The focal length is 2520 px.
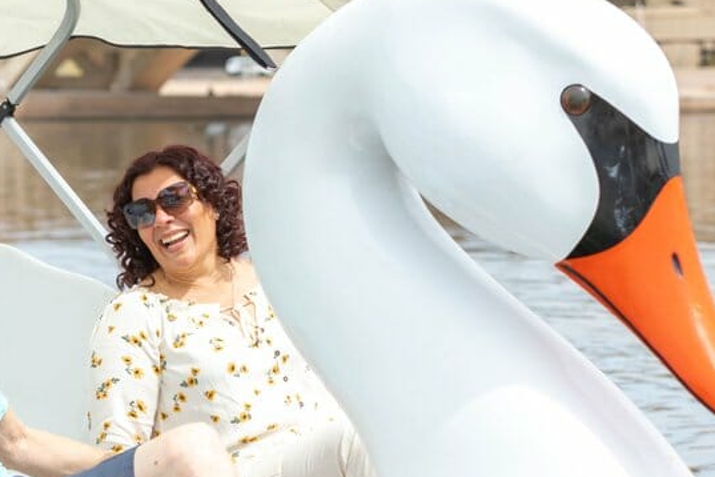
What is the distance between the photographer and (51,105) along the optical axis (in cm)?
6709

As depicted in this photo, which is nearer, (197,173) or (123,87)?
(197,173)

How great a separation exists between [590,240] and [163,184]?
53.4 inches

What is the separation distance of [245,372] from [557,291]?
42.9 feet

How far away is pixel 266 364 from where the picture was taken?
557 centimetres

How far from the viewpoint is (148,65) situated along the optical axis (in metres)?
70.3

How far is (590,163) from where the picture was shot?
448cm

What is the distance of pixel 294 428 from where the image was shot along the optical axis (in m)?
5.52

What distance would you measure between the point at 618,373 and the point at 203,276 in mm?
8351

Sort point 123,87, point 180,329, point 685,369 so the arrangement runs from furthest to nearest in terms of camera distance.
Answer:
1. point 123,87
2. point 180,329
3. point 685,369

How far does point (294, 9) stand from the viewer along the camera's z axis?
268 inches

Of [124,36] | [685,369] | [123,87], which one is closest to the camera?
[685,369]

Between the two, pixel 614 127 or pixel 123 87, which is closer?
pixel 614 127

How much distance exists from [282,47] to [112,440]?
6.67ft

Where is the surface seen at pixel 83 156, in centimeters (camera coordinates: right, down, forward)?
(-465, -139, 4261)

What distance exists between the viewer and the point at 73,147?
155 ft

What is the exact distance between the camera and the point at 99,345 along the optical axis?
549cm

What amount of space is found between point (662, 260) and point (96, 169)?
33.1 metres

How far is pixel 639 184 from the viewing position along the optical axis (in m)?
4.49

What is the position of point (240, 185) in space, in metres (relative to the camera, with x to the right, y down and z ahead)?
(-0.31, -0.14, 6.58)

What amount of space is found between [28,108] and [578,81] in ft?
206

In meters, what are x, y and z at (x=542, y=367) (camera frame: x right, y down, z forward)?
(0.34, 0.24, 4.73)

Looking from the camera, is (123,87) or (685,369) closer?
(685,369)
